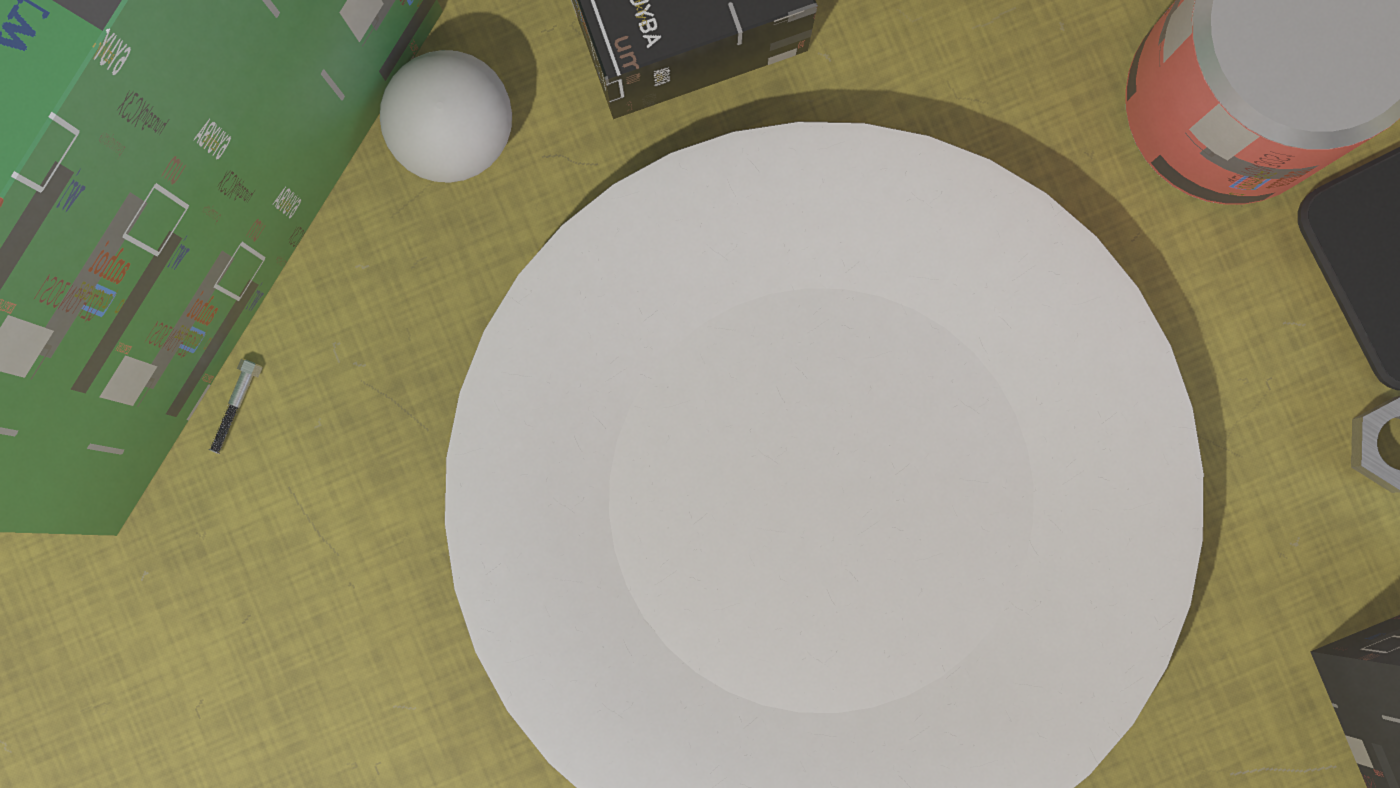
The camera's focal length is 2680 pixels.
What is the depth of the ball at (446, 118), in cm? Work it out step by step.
Actual size: about 3.9 cm
Opposite edges: (421, 55), (470, 177)
Size in the image = sqrt((470 - 421)^2 + (177 - 55)^2) = 131 px
Depth = focal length * actual size / size in the image = 2680 * 3.9 / 131 = 79.8 cm
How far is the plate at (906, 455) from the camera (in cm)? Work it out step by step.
Actual size: about 22.5 cm
Opposite edges: (447, 455), (1199, 455)
Size in the image = 1199 - 447 = 752 px
Depth = focal length * actual size / size in the image = 2680 * 22.5 / 752 = 80.2 cm
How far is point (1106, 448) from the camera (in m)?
0.81
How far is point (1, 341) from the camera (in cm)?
59.0
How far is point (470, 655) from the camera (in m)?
0.82
